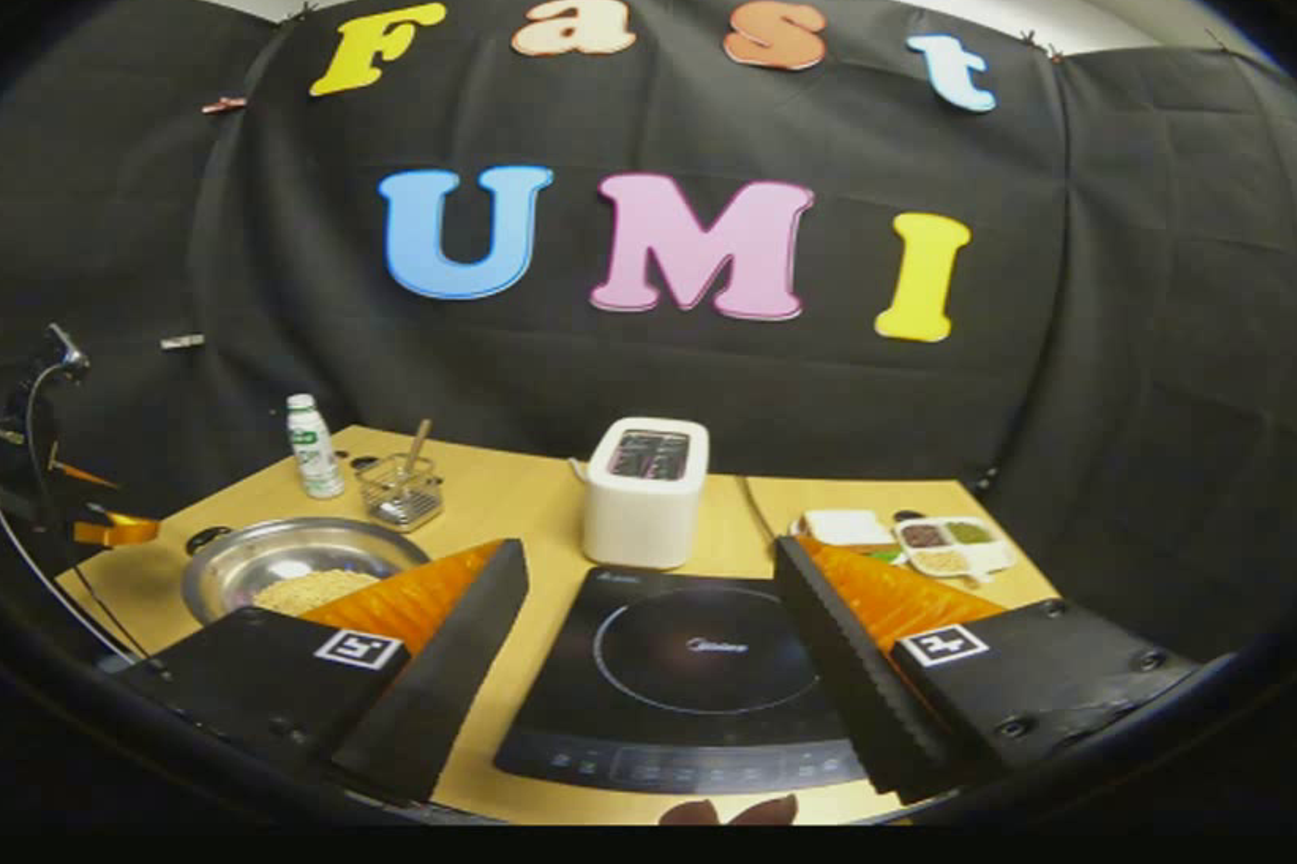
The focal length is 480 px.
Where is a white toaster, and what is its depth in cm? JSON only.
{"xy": [651, 463], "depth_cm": 54.1}
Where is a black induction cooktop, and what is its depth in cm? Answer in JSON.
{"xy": [680, 708], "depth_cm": 27.1}
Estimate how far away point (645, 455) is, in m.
0.566
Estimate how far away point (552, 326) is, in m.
0.831
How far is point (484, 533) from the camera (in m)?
0.560
